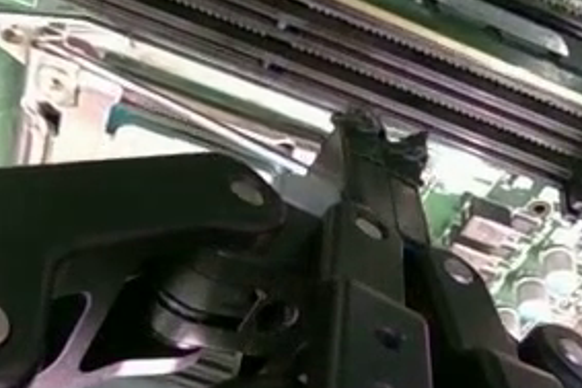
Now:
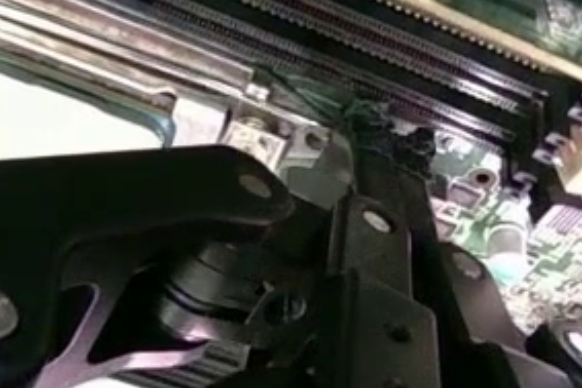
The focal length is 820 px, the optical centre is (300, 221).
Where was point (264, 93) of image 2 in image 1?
hidden
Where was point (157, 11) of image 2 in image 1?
[286, 79]
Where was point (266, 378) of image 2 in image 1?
on the gripper
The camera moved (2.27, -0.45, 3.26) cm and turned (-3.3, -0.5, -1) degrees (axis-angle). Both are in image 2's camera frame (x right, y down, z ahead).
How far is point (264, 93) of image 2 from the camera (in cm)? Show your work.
Same point in image 1: hidden, so can't triangulate
Estimated depth ≈ 14.8 cm
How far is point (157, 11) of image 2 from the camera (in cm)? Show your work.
Same point in image 1: (286, 79)
Lens distortion: small
Without the rotation = (286, 79) rotated by (3.3, 0.5, 1) degrees = (296, 30)
Parallax in x = 296 - 157 = 139 px
Pixels from centre = 296 - 300 = -4 px
Depth = (focal length * move right - pixels from centre * move ahead) / parallax = (820 * 2.27 - (-4) * 3.26) / 139 = (1861.4 - (-13.04)) / 139 = 1874.44 / 139 = 13.5 cm
